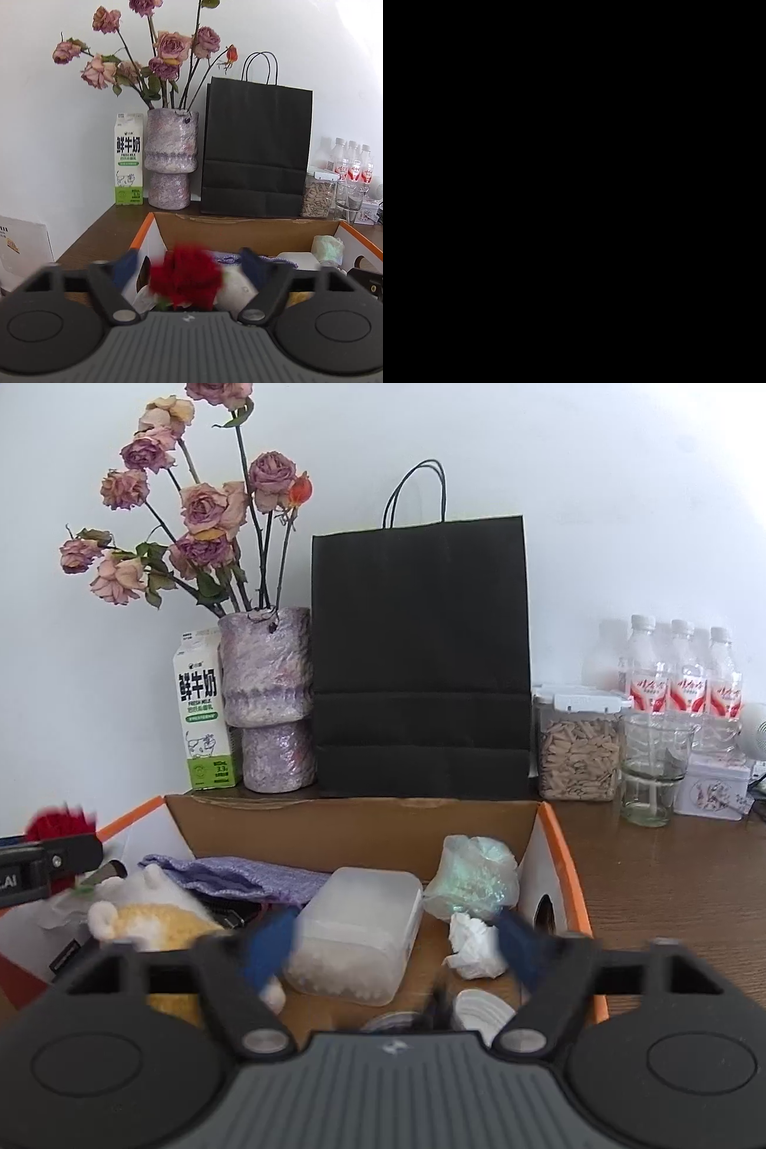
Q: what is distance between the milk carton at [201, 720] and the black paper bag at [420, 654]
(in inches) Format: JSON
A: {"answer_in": 12.9}
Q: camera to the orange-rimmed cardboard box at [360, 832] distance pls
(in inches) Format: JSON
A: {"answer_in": 13.2}
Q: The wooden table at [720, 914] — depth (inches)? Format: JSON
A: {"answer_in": 9.7}
